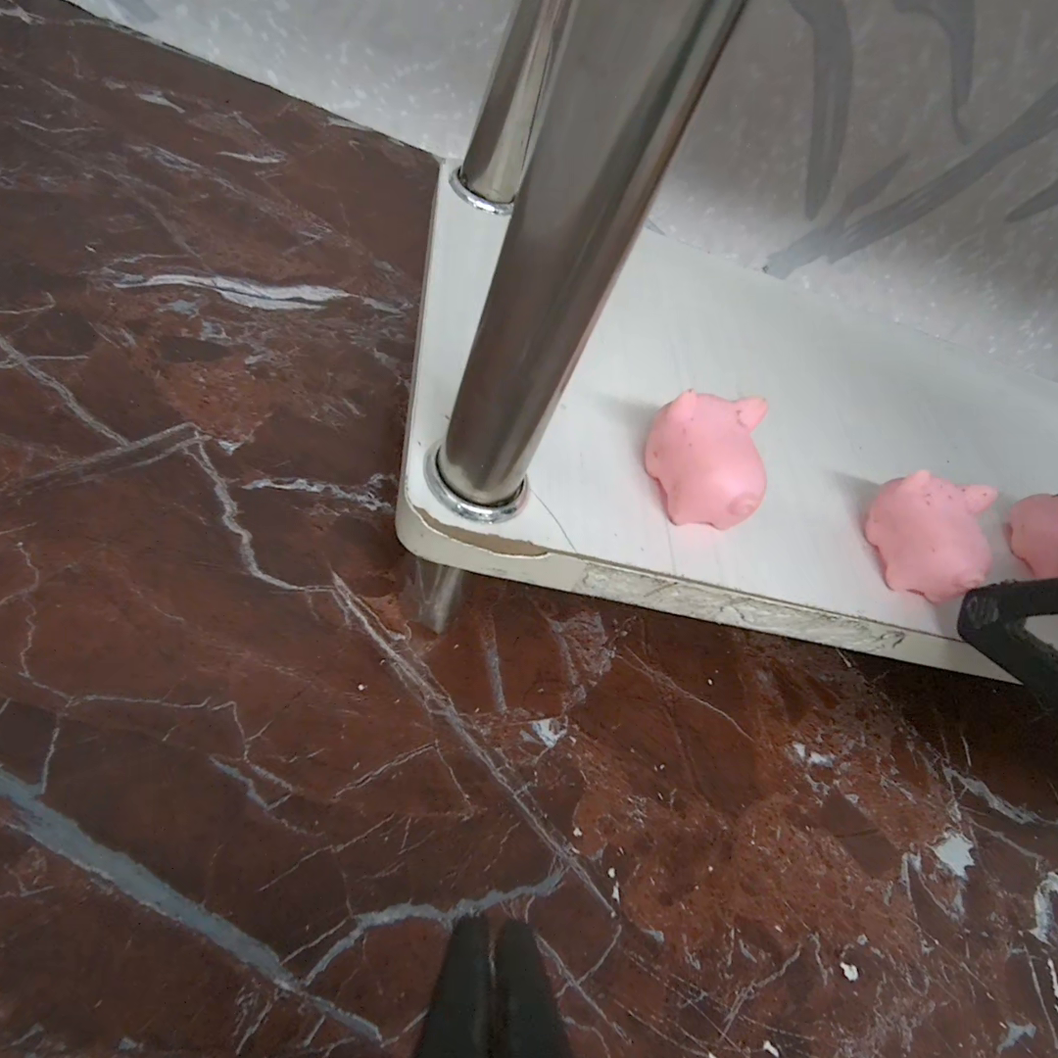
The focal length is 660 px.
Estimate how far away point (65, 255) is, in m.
0.279
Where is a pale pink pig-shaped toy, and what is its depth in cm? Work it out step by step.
Pixel: (704, 467)
Endpoints: (704, 523), (705, 395)
Size in pixels = √((705 - 704)² + (523 - 395)²) = 128 px
Actual size ≈ 3.8 cm
Depth = focal length · actual size / size in pixels = 660 · 3.8 / 128 = 19.6 cm
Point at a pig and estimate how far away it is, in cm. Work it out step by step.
Pixel: (920, 520)
Endpoints: (915, 592), (944, 479)
Size in pixels = √((944 - 915)² + (592 - 479)²) = 117 px
Actual size ≈ 3.9 cm
Depth = focal length · actual size / size in pixels = 660 · 3.9 / 117 = 22.0 cm
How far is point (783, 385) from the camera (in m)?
0.281
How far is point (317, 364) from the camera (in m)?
0.292
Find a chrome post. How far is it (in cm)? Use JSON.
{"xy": [639, 55], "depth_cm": 10.6}
